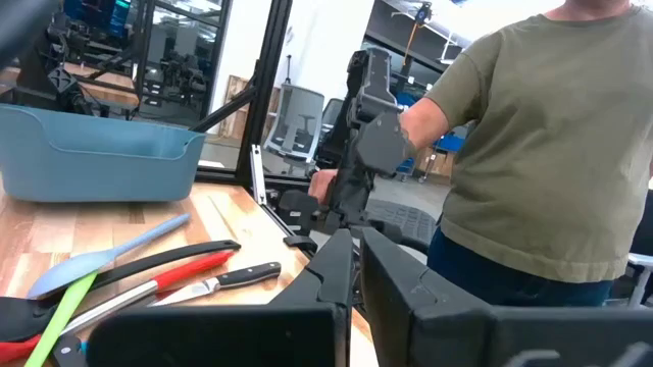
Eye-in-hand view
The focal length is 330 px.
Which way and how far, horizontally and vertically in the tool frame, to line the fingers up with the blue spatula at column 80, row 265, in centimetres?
left by 25.4 cm and down by 12.6 cm
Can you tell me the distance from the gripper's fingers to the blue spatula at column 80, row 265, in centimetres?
33.4 cm
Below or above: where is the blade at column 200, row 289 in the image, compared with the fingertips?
below
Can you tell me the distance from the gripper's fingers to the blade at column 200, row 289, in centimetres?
33.2 cm
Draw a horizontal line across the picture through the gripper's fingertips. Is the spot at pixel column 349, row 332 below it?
yes
